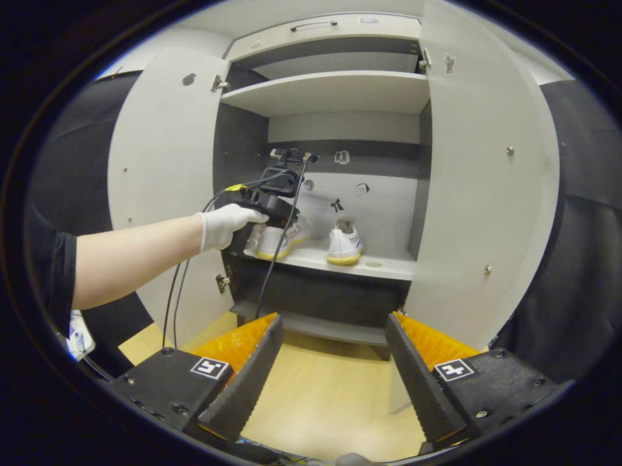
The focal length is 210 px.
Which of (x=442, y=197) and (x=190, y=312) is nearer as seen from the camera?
(x=442, y=197)

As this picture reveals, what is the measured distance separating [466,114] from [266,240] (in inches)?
16.63

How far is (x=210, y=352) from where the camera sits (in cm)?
8.8

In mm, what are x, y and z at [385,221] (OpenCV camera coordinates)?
(225, -40, 596)

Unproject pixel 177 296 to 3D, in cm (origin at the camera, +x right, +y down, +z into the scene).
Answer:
(-29.9, 15.2, 36.7)

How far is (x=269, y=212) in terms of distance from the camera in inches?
14.88

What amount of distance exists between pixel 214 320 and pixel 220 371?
504 mm

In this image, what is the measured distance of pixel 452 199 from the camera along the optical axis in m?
0.202

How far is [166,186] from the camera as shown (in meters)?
0.325

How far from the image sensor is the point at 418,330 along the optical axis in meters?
0.107

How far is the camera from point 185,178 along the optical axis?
369 millimetres

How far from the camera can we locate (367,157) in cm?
55.6

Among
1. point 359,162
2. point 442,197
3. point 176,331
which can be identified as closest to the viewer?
point 442,197

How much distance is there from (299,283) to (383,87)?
0.698 metres

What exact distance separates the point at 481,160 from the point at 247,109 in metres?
0.618

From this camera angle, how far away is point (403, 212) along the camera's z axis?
0.568 metres

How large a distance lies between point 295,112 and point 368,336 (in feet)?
2.518

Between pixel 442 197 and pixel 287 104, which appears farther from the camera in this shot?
pixel 287 104

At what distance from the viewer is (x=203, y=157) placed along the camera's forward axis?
40.1 cm

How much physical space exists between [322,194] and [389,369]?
0.625 metres

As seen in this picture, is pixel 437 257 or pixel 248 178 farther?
pixel 248 178

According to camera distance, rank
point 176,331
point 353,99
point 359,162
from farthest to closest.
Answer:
point 359,162 → point 353,99 → point 176,331

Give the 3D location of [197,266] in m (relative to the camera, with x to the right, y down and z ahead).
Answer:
(-0.269, 0.085, 0.428)
